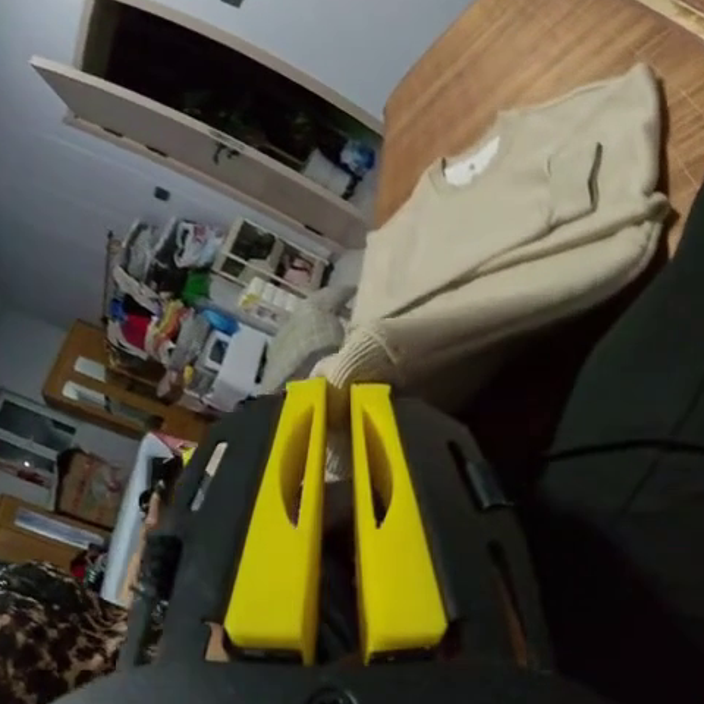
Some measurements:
Point (100, 209) appears at a camera distance of 2.81 m.
Depth-wise, of point (126, 147) and point (88, 333), the nearer is point (126, 147).
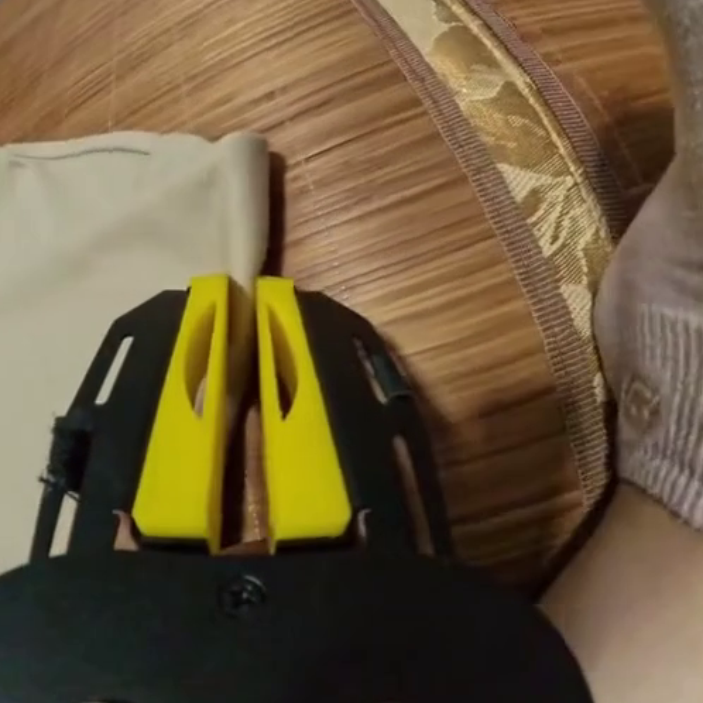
Point (242, 524) appears at a camera distance of 0.17 m.
Depth-wise, of point (503, 610) and point (251, 249), the nearer is point (503, 610).
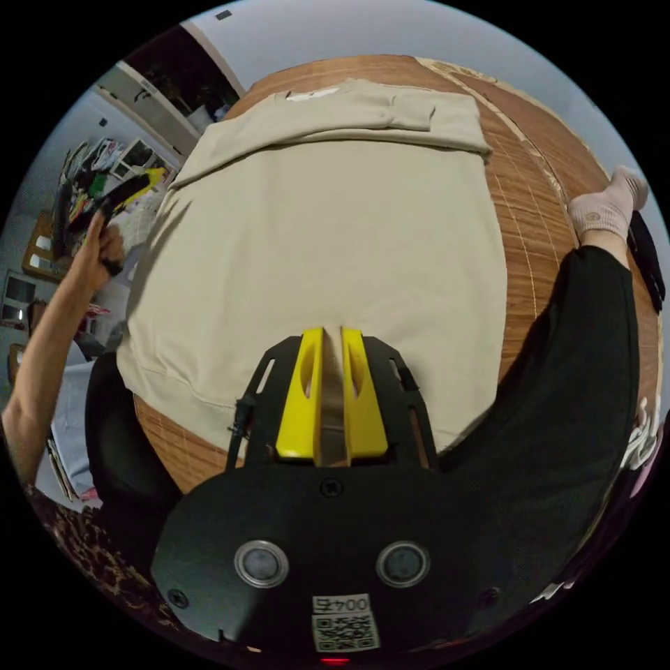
Point (441, 257) appears at a camera distance of 0.16 m.
Depth-wise, of point (450, 291) and point (261, 230), the nearer is point (450, 291).
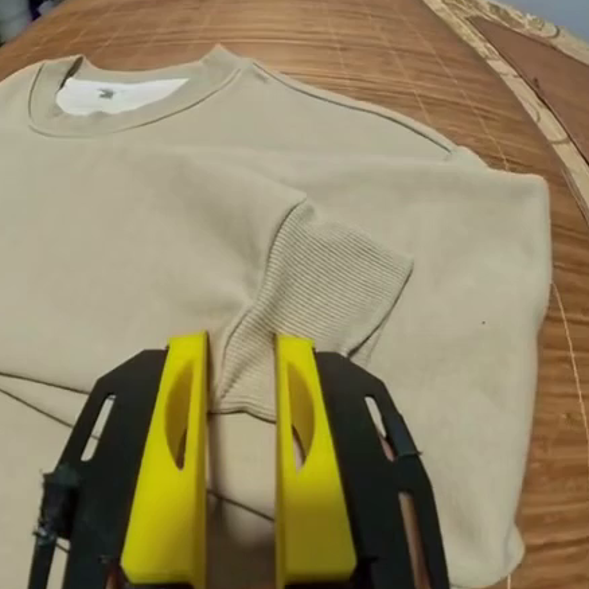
Point (569, 202) appears at a camera distance of 0.29 m.
Depth-wise, of point (394, 85) and point (82, 558), the nearer is point (82, 558).
